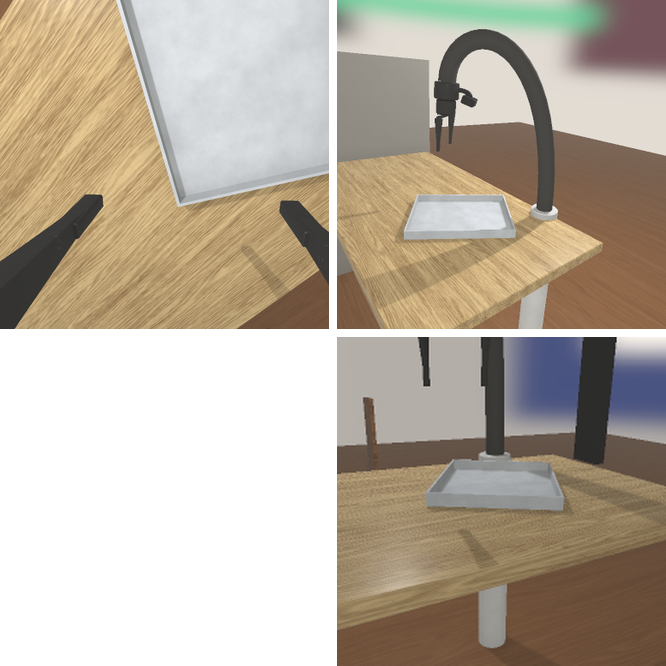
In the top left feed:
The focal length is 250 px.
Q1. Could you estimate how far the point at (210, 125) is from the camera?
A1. ~0.335 meters

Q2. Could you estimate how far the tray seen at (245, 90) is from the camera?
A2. ~0.316 meters

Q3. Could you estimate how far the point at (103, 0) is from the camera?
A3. ~0.304 meters

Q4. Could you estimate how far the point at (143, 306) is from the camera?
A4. ~0.453 meters

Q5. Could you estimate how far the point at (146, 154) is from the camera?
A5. ~0.360 meters

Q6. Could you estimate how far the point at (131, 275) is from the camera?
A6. ~0.432 meters

